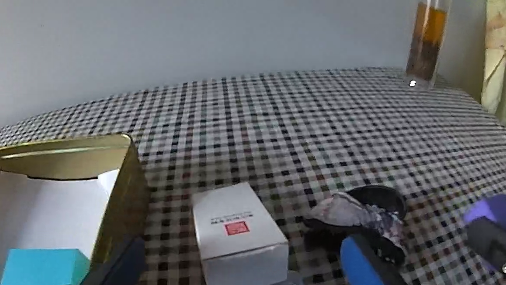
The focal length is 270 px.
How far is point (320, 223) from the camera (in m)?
0.153
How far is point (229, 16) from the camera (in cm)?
32.3
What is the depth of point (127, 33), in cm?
30.9
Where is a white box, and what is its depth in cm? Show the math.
Pixel: (243, 247)
Endpoints: (198, 247), (280, 229)
Size in pixels = √((280 − 198)² + (247 − 229)²) = 84 px
Actual size ≈ 3.9 cm
Distance from the camera = focal length × actual size ÷ size in pixels = 270 × 3.9 ÷ 84 = 12.5 cm
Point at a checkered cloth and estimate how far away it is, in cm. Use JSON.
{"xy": [301, 135], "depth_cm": 26.1}
